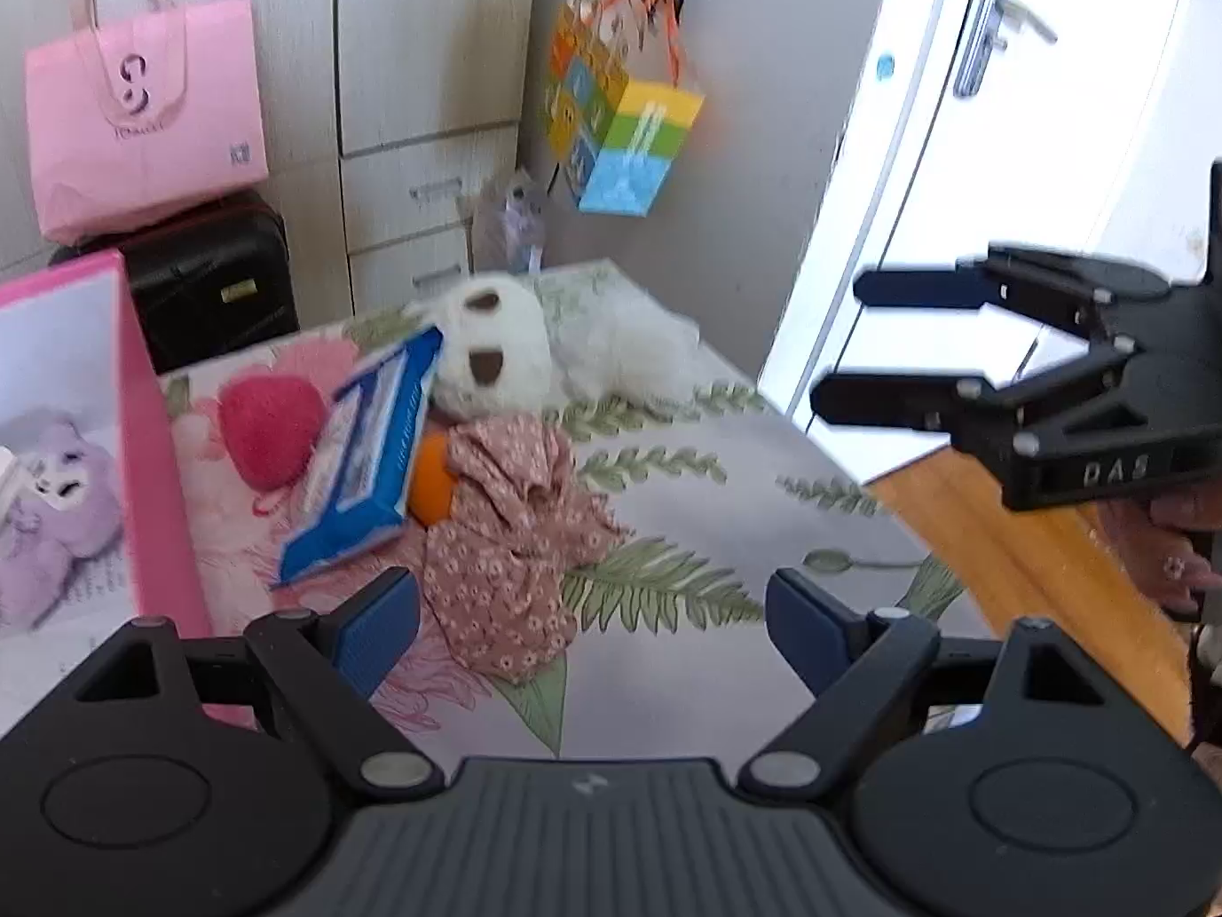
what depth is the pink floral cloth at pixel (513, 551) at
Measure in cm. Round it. 27 centimeters, roughly.
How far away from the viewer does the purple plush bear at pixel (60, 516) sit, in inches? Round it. It's 9 inches away.
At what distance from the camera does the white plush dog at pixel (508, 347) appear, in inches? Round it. 13 inches from the camera.
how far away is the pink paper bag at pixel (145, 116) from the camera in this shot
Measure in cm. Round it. Looks like 60 centimeters.
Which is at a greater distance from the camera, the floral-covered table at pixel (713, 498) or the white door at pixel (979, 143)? The white door is the farther one.
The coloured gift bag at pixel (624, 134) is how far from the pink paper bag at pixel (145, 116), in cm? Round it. Roughly 59 centimeters.
